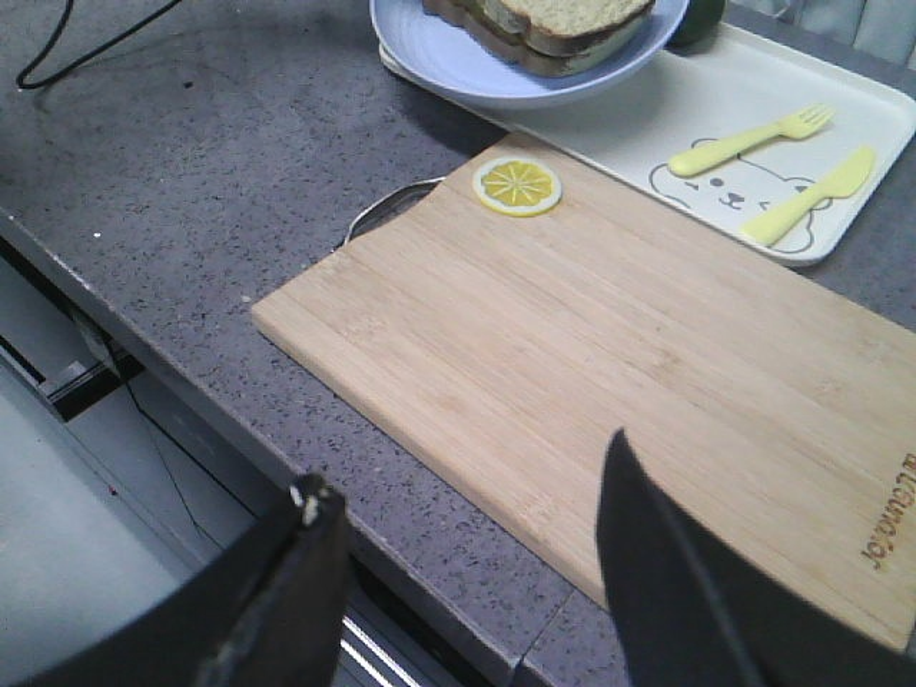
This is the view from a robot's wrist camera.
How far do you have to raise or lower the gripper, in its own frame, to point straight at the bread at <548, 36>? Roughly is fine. Up: 9 centimeters
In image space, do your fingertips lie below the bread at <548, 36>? Yes
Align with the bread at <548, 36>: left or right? Right
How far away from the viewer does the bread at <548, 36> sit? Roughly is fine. 49 centimeters
